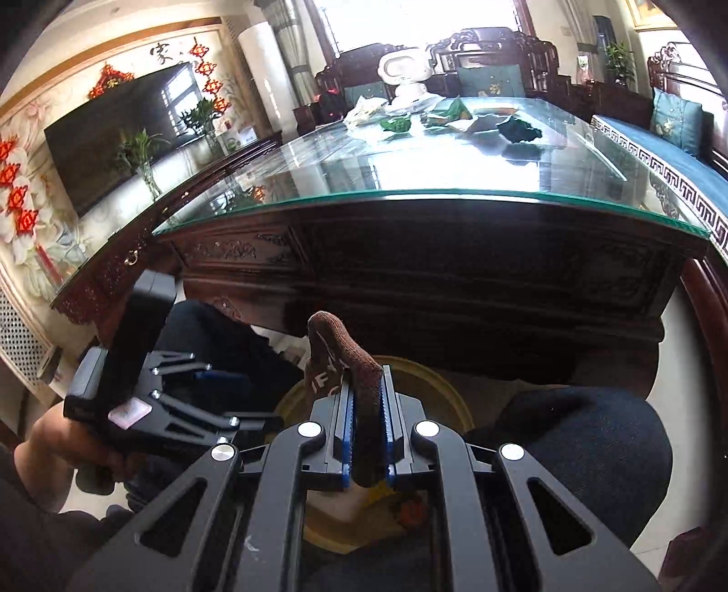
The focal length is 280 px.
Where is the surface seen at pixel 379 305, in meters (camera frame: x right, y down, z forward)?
(0.023, -0.001, 0.371)

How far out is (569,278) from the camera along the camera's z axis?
0.225m

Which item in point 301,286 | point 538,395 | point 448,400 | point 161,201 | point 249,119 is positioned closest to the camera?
point 538,395

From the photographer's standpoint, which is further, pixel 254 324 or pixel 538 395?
pixel 254 324

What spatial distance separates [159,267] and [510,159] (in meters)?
1.726

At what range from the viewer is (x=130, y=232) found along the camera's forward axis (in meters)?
1.111

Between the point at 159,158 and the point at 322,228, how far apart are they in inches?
81.77

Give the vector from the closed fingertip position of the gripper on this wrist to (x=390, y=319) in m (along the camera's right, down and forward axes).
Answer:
(0.036, -0.018, 0.246)

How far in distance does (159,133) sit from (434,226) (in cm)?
243.6

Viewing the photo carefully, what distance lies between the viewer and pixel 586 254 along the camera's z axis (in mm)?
197

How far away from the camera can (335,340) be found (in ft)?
0.401

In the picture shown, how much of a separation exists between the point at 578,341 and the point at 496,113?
583 millimetres

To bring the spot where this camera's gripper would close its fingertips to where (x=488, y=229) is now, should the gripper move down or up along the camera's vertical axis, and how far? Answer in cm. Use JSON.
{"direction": "up", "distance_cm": 10.6}

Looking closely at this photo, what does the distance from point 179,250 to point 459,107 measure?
2.218 feet

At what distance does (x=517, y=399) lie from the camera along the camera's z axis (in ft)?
0.516

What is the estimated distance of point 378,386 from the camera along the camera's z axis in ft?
0.352

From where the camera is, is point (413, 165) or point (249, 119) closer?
point (413, 165)

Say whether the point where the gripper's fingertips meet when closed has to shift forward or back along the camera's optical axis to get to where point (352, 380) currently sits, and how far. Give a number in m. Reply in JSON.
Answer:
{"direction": "back", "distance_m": 0.020}

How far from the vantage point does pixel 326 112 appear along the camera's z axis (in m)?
1.923

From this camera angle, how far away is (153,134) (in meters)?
1.396

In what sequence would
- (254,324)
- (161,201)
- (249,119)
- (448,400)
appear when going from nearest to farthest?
(448,400)
(254,324)
(161,201)
(249,119)

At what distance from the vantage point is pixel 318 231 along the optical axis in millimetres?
333

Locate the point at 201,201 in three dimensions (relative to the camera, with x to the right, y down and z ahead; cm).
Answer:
(-37.8, -24.7, 54.7)

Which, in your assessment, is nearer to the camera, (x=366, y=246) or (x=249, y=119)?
(x=366, y=246)

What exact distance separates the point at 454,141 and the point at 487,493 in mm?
418

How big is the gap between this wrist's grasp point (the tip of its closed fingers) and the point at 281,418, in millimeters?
113

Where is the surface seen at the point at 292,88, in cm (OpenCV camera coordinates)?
(-70.2, -217.7, 211.1)
